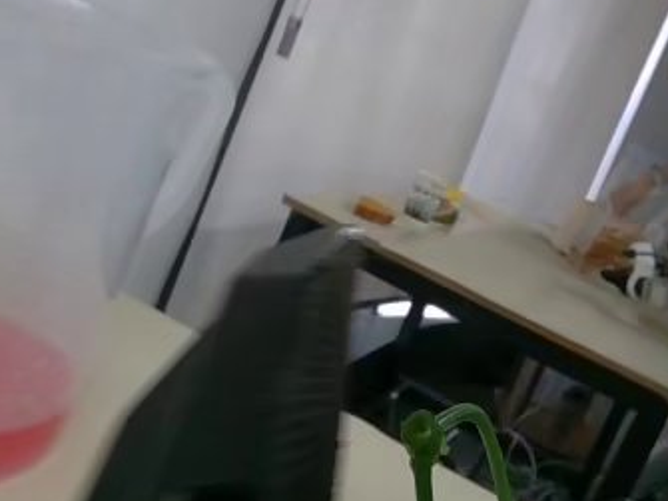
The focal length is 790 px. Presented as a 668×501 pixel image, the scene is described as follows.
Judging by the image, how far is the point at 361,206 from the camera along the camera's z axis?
1504mm

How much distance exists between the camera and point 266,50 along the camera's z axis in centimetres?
133.9

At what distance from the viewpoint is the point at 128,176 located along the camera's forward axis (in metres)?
0.46

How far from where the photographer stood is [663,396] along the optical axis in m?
1.18

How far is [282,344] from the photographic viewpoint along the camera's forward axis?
2.85 inches

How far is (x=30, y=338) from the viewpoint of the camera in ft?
1.52

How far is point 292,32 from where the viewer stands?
136.9 centimetres

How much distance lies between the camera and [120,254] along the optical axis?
1.623 feet
